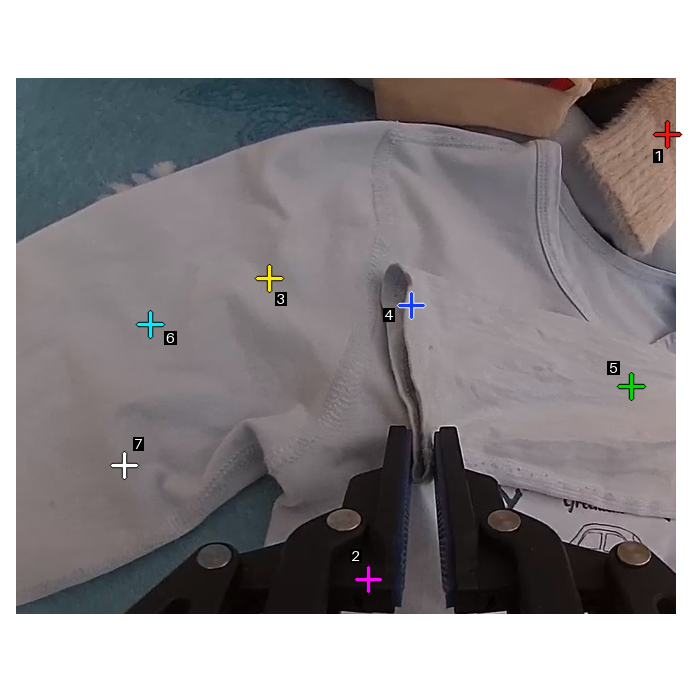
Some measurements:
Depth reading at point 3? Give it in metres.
0.151 m
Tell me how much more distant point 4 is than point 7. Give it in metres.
0.042 m
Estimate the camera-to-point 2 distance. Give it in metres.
0.070 m
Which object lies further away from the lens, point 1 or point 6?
point 1
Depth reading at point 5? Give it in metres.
0.189 m
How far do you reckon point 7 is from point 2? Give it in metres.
0.090 m
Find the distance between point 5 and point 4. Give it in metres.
0.137 m
